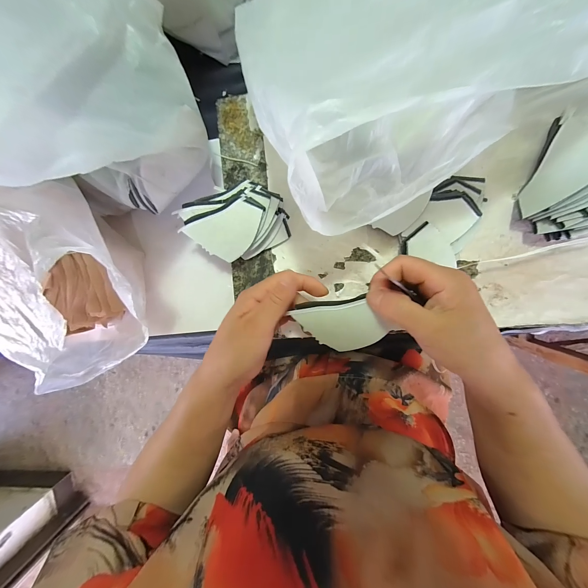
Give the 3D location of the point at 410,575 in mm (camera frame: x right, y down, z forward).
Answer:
(78, 188, 166)

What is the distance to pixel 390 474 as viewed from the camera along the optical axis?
0.241 m

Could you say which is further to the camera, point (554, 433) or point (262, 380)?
point (262, 380)

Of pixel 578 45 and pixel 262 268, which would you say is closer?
pixel 578 45

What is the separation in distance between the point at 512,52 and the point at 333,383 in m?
0.357

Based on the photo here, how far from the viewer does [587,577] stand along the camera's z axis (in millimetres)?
183

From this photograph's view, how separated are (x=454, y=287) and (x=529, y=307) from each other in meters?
0.183

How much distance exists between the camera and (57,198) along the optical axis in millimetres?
230

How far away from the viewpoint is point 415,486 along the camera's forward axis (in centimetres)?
22.9

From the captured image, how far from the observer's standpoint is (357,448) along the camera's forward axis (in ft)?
0.864

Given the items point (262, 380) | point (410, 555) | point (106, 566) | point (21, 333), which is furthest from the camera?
point (262, 380)

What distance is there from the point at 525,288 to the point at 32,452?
2126 mm

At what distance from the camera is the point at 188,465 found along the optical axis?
0.830 ft

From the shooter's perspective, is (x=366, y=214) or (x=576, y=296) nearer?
(x=366, y=214)

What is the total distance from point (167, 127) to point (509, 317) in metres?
0.415

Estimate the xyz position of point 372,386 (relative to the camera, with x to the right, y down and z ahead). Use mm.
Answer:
(113, 134, 359)

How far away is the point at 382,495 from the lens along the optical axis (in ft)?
0.725

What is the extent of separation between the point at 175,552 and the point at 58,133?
312mm

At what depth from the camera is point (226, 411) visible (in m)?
0.261

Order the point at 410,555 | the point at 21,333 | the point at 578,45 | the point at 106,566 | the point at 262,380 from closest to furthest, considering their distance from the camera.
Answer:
the point at 578,45 < the point at 410,555 < the point at 106,566 < the point at 21,333 < the point at 262,380

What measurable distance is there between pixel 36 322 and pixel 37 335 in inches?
0.68

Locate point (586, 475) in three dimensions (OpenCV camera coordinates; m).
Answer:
(0.243, 0.151, 0.207)

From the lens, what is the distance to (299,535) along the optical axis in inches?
7.25
